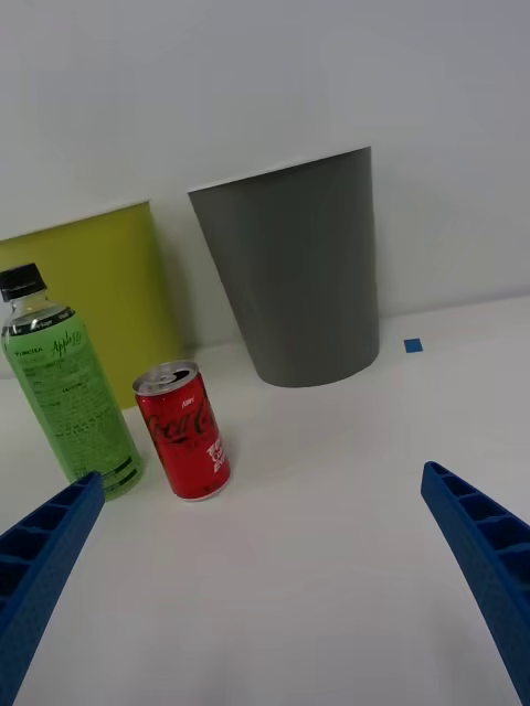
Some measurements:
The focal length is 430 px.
The object referred to as the small red can at x=177, y=410 is roughly 11.2 cm long.
At full length, the gray bin at x=298, y=268 measures close to 22.7 cm.
The real-world width of the gray bin at x=298, y=268 is close to 16.2 cm.
A grasp on the small red can at x=177, y=410 requires a jaw opening of about 4.9 cm.
Between the gray bin at x=298, y=268 and the green-wrapped plastic bottle at x=54, y=359, the greater distance from the camera belongs to the gray bin.
Measured from the camera, the small red can at x=177, y=410 is 31.8 cm away.
